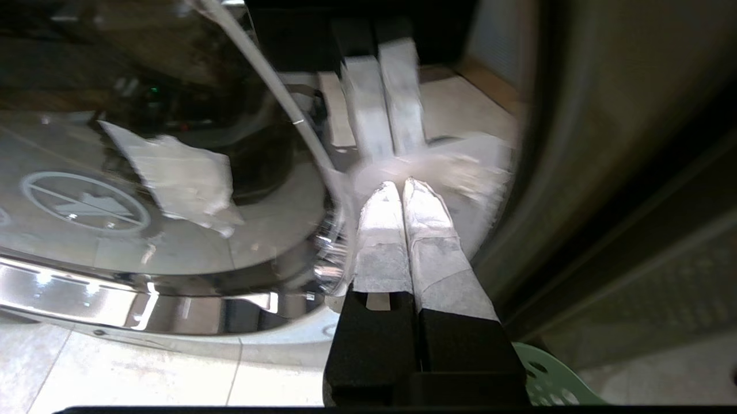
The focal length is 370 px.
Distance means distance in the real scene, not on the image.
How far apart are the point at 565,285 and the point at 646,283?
58 millimetres

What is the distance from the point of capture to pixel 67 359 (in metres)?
0.67

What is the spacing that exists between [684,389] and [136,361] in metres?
0.79

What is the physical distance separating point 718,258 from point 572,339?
0.569 feet

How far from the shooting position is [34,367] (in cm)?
66.7

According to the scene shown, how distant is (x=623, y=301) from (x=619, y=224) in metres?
0.07

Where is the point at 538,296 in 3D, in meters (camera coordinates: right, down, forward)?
(0.134, 0.072, 0.295)

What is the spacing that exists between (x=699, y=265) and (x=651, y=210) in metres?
0.04

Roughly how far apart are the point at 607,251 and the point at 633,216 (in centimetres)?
3.4

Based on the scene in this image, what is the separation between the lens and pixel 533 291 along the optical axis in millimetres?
297

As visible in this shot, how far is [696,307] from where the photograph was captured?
20.5 cm

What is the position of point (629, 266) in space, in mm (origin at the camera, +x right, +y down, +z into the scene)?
(147, 34, 208)

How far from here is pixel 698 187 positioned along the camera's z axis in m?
0.16

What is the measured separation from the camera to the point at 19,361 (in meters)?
0.67

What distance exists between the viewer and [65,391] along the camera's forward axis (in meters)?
0.65

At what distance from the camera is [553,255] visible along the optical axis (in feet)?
0.82

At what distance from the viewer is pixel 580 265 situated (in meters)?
0.24

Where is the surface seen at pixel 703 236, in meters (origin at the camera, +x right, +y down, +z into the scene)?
(0.151, 0.013, 0.166)
